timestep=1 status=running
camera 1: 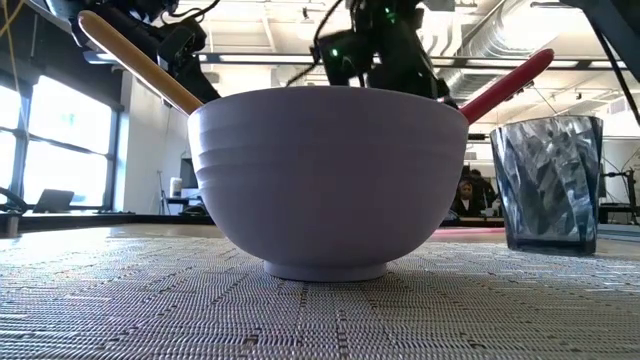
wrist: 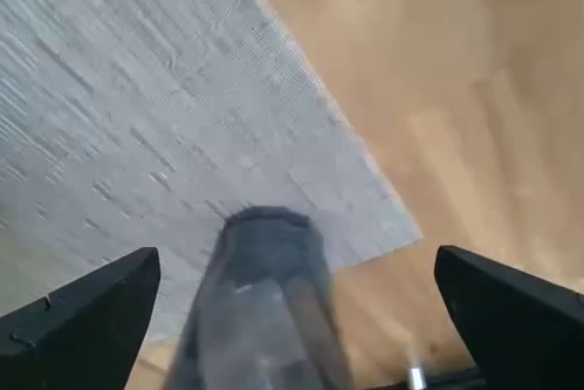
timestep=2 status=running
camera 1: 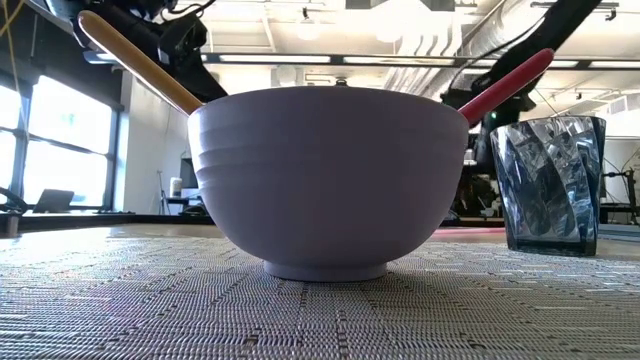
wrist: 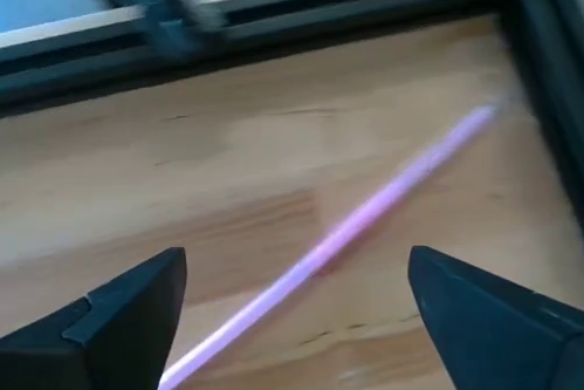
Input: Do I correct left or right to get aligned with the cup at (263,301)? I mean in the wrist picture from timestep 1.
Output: left
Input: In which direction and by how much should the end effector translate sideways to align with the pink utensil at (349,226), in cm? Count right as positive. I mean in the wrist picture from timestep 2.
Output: +2.4
